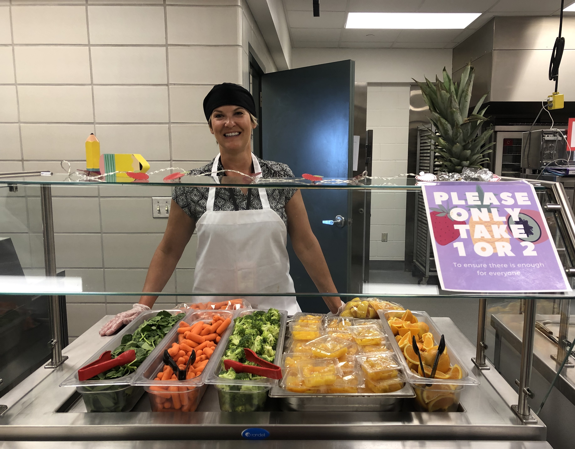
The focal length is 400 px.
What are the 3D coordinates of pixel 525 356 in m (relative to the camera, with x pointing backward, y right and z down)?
(-1.05, 0.63, 0.35)

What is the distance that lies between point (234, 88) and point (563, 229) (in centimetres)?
142

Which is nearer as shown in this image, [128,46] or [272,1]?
[128,46]

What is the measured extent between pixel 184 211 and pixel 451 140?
0.98 m

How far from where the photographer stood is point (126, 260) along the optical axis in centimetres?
107

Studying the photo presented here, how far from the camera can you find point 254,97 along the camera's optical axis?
155 inches

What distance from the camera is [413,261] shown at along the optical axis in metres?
1.01

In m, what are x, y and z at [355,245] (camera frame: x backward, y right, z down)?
(-3.21, 0.56, 0.17)

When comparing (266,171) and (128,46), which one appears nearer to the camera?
(266,171)

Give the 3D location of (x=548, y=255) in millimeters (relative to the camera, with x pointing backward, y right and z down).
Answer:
(-932, 614, 74)

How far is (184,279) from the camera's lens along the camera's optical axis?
43.7 inches

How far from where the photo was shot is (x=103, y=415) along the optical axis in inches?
40.9

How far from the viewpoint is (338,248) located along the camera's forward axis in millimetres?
3061

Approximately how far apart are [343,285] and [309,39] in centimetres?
490

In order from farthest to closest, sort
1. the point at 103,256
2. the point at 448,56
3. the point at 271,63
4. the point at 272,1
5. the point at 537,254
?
the point at 448,56, the point at 271,63, the point at 272,1, the point at 103,256, the point at 537,254

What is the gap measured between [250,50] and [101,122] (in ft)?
4.07

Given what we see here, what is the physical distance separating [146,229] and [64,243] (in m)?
0.23

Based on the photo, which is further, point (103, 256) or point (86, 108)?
point (86, 108)

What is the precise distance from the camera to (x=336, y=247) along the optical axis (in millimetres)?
2949

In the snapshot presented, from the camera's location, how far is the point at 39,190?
1152mm

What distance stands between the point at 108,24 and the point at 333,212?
234 cm

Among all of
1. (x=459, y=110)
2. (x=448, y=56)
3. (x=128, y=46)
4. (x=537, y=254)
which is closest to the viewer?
(x=537, y=254)

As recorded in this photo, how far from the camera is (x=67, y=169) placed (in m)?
2.62
